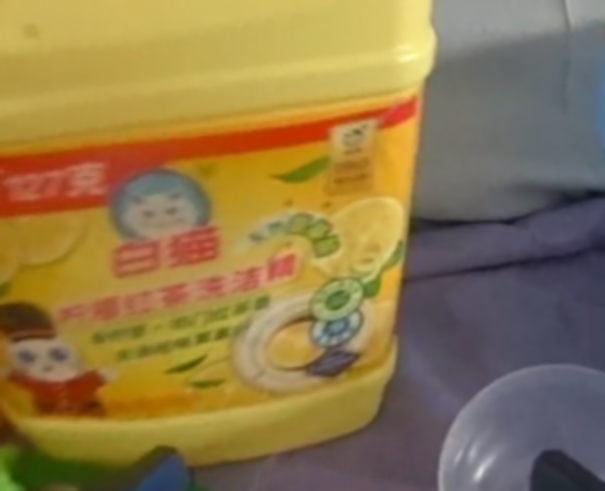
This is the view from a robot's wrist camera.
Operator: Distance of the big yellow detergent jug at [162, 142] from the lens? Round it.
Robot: ~16 centimeters
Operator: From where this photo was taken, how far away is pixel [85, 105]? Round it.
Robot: ~15 centimeters
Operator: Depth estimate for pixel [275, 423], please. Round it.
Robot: ~24 centimeters
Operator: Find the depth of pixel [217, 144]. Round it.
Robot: ~16 centimeters
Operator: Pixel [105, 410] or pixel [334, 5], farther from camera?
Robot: Pixel [105, 410]
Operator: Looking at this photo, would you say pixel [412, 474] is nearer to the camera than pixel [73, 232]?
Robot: No
